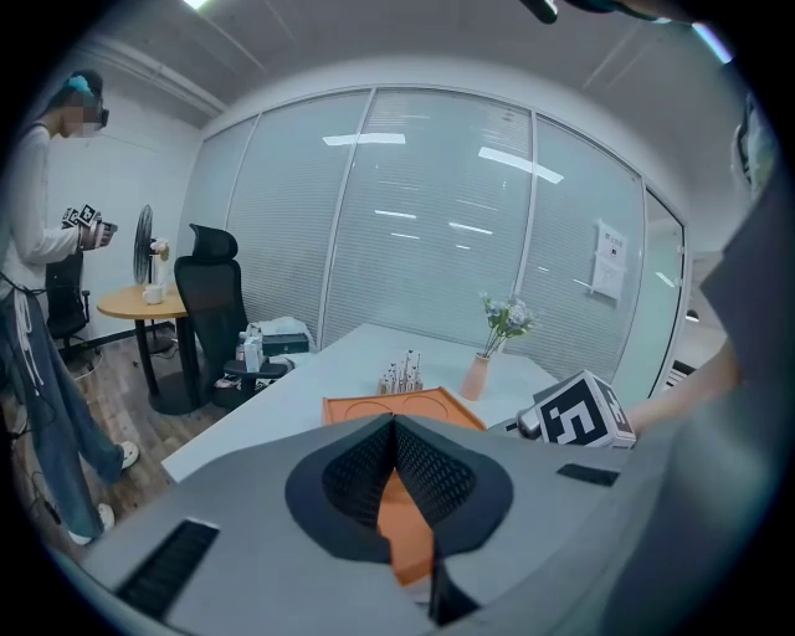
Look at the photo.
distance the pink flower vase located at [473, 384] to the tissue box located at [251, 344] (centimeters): 72.4
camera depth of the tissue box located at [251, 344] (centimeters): 54.3
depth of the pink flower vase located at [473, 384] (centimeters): 49.6
